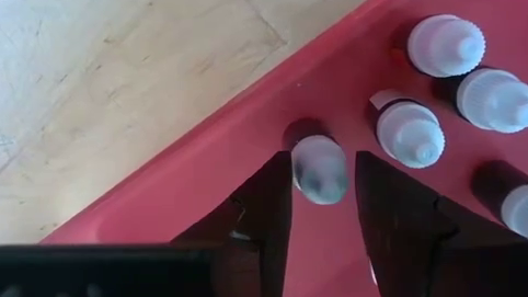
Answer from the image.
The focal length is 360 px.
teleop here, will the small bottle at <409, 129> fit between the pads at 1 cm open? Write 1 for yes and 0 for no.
0
